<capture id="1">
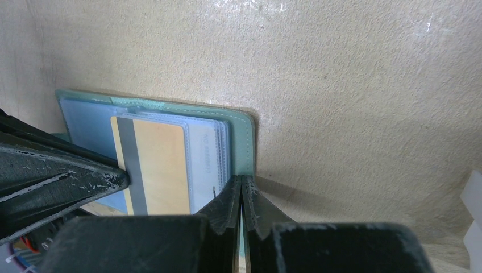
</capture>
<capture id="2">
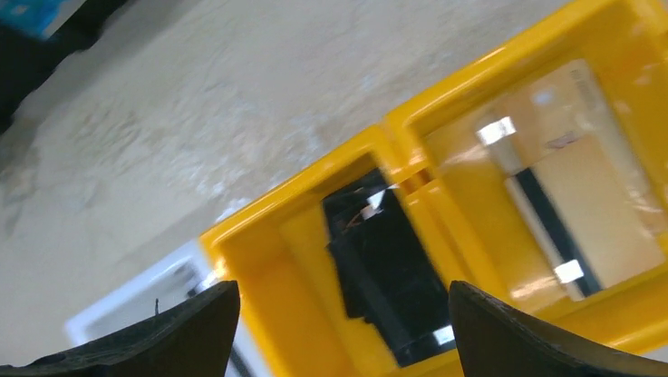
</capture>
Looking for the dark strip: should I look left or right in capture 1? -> left
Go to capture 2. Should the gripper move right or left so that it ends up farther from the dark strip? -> left
